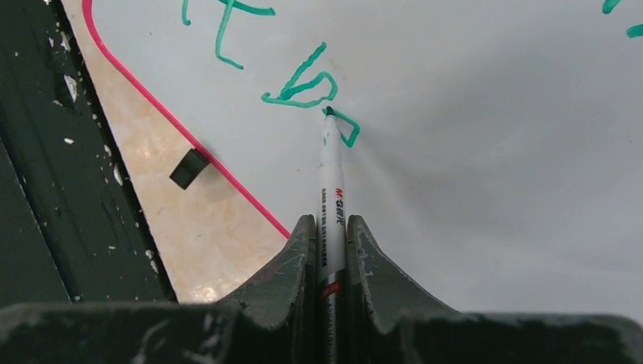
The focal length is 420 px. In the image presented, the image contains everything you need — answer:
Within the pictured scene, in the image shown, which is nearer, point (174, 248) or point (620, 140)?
point (620, 140)

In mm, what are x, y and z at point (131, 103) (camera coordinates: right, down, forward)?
(-128, -53, 286)

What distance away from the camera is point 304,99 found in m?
0.185

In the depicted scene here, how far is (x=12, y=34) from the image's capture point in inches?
11.01

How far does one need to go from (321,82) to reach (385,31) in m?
0.040

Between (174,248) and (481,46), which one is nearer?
(481,46)

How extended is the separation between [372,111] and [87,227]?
0.759 feet

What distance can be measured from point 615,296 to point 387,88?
0.120m

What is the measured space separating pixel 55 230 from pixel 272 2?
0.778ft

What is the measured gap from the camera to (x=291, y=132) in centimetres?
20.4

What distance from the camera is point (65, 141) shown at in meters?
0.289

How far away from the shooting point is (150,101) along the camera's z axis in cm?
26.0

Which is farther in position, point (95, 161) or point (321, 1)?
point (95, 161)

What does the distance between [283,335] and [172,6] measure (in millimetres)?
194

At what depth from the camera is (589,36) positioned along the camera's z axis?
107 millimetres

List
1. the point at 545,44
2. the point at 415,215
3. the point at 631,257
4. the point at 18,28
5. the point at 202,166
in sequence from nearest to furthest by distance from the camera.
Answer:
the point at 545,44, the point at 631,257, the point at 415,215, the point at 202,166, the point at 18,28

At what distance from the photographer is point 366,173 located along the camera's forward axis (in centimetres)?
19.2

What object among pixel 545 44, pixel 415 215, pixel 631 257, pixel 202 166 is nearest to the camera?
pixel 545 44

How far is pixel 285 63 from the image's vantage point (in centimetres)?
17.8

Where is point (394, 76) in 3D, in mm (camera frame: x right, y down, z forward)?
(27, -39, 151)

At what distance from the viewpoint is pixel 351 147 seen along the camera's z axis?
187 mm

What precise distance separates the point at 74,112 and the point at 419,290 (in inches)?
11.22

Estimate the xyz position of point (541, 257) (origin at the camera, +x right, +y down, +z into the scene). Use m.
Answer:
(0.090, 0.031, 0.164)
